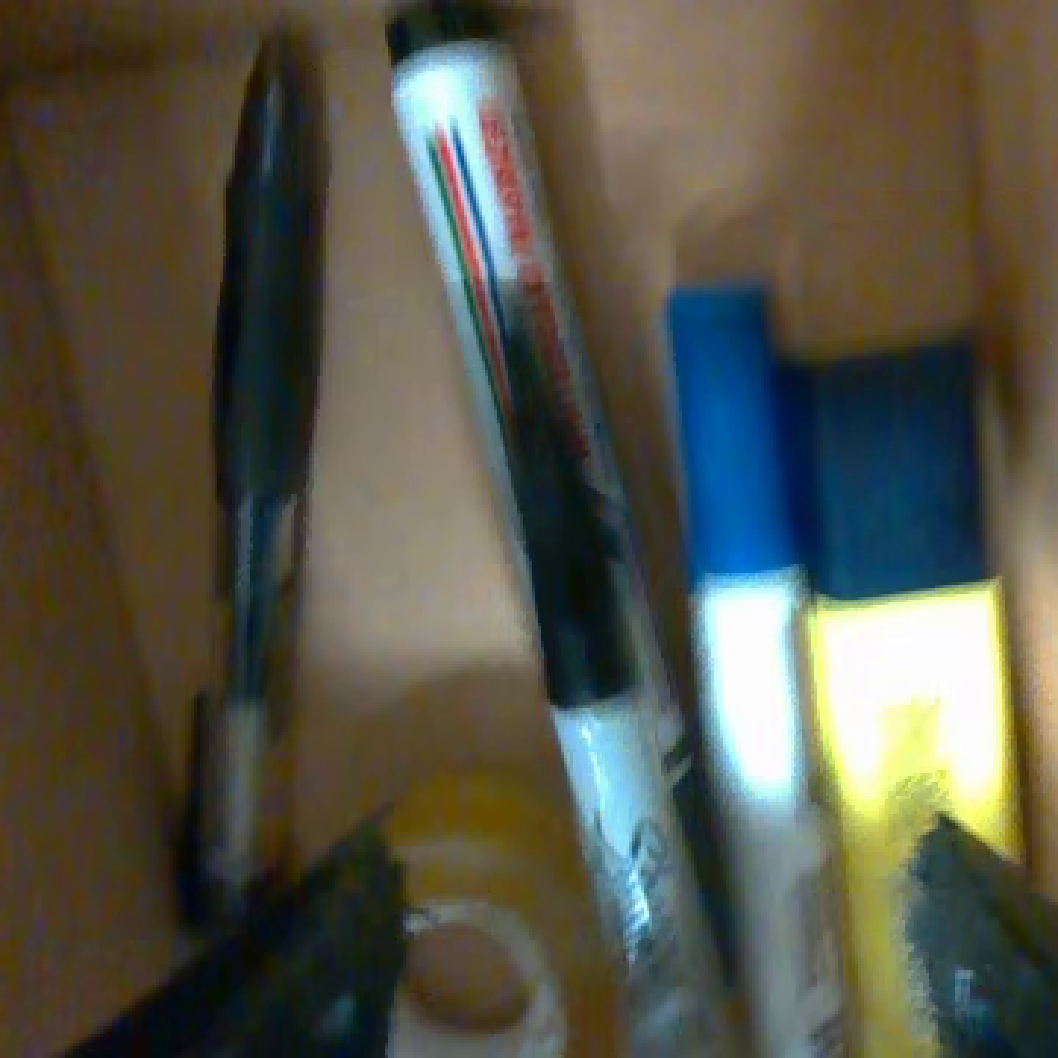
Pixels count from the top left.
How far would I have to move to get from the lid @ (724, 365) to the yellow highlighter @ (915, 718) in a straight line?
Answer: 54 mm
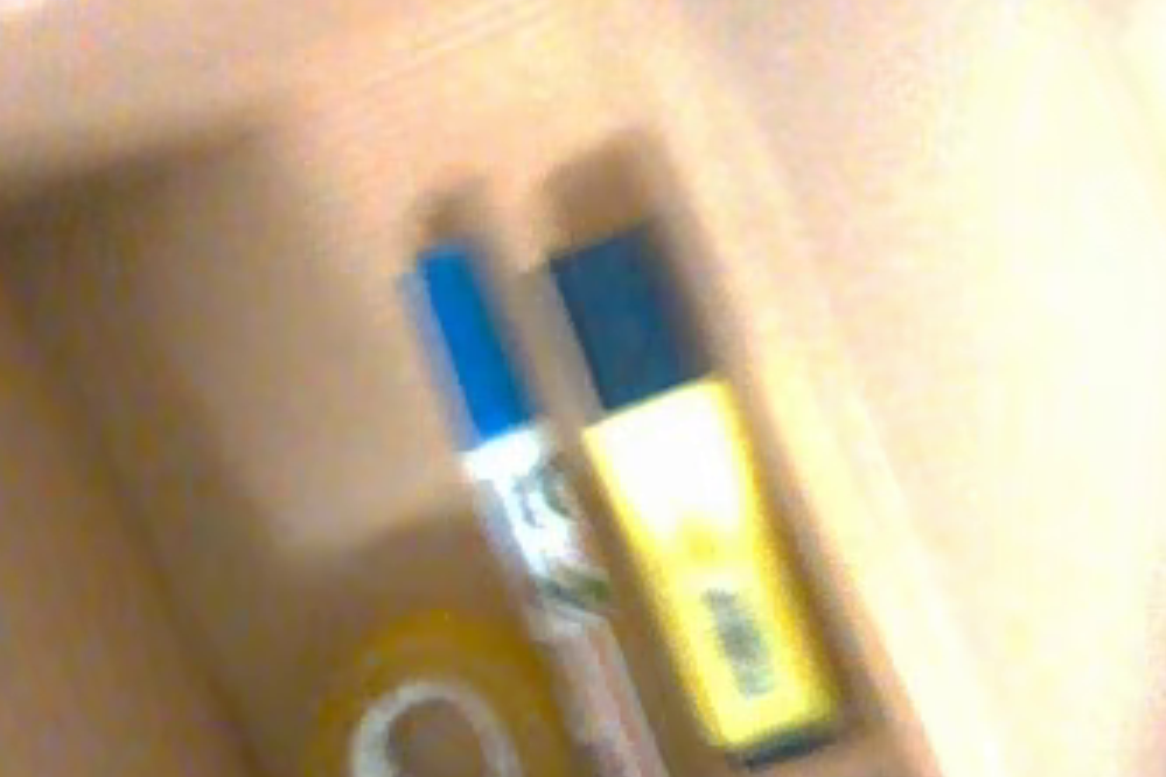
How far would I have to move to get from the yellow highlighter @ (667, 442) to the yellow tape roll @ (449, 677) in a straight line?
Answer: 66 mm
